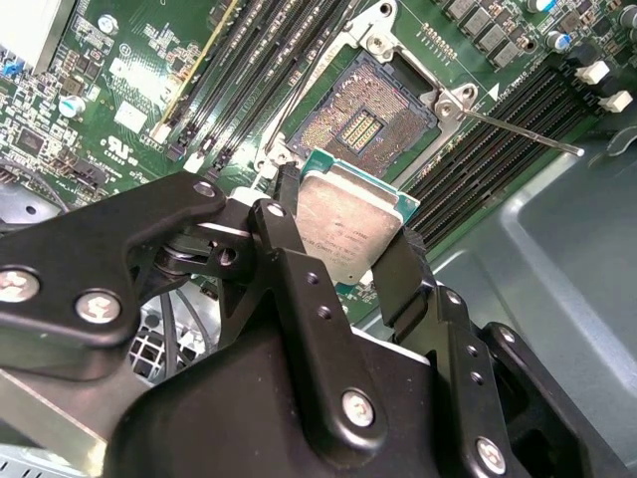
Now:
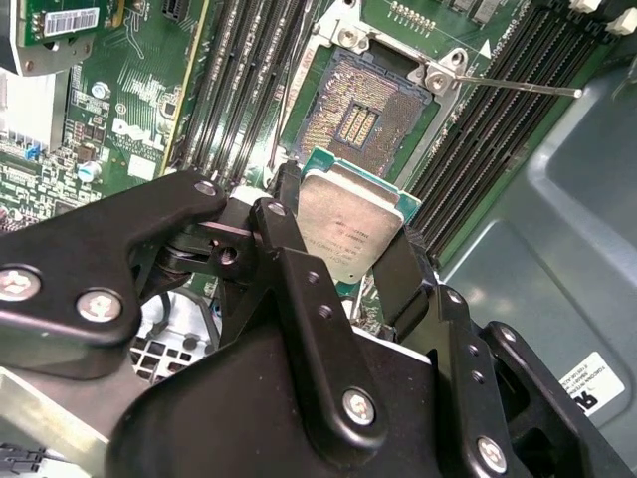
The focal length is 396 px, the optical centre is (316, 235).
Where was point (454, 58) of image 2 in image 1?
[465, 91]
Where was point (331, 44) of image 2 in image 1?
[358, 46]
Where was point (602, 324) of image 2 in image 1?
[547, 363]
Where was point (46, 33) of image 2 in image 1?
out of view
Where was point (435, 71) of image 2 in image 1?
[446, 99]
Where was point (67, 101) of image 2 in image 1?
[67, 24]
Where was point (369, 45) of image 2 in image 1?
[392, 57]
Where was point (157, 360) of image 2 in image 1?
hidden
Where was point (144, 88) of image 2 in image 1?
[157, 35]
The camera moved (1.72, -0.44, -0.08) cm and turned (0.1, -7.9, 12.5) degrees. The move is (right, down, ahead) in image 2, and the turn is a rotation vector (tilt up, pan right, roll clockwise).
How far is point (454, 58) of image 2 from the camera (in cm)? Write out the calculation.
In image 1: (465, 91)
Lens distortion: small
Without the rotation = (465, 91) rotated by (-0.1, 7.9, -12.5) degrees = (493, 47)
Shift in x = 493 - 454 = 39 px
Pixels from centre = 493 - 316 = 177 px
Depth = (focal length · move right - pixels from centre · move ahead) / shift = (396 · 1.72 - 177 · (-0.08)) / 39 = (681.12 - (-14.16)) / 39 = 695.28 / 39 = 17.8 cm
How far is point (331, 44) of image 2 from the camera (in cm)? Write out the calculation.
In image 1: (358, 46)
Lens distortion: small
Without the rotation = (358, 46) rotated by (-0.1, 7.9, -12.5) degrees = (371, 33)
Shift in x = 371 - 331 = 40 px
Pixels from centre = 371 - 316 = 55 px
Depth = (focal length · move right - pixels from centre · move ahead) / shift = (396 · 1.72 - 55 · (-0.08)) / 40 = (681.12 - (-4.4)) / 40 = 685.52 / 40 = 17.1 cm
